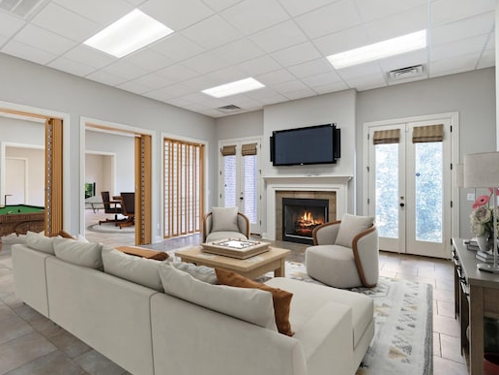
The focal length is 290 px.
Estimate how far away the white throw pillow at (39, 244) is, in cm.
269.9
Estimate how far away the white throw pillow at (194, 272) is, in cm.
168.5
